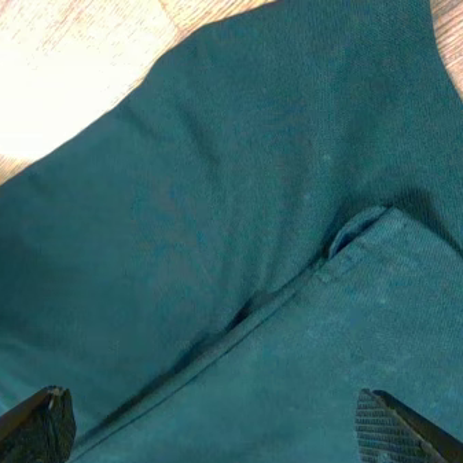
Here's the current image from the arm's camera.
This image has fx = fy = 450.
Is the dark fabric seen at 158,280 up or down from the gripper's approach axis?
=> down
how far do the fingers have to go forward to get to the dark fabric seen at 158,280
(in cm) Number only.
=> 16.9
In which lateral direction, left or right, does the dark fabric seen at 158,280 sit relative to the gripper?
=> left
